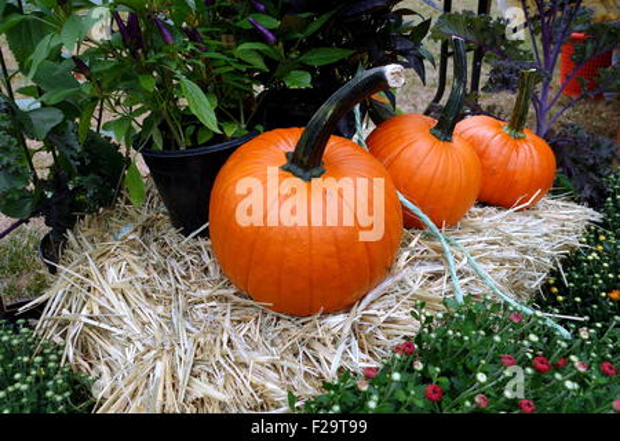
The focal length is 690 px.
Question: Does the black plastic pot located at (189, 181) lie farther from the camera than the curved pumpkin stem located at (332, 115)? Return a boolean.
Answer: True

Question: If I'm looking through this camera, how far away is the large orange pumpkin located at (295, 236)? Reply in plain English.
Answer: From the viewpoint of this photo, the large orange pumpkin located at (295, 236) is 0.888 m away.

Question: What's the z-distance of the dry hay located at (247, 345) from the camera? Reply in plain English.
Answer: The distance from the camera to the dry hay located at (247, 345) is 0.911 m.

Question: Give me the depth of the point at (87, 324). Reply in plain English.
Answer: Seen from the camera, the point at (87, 324) lies at a depth of 0.926 m.

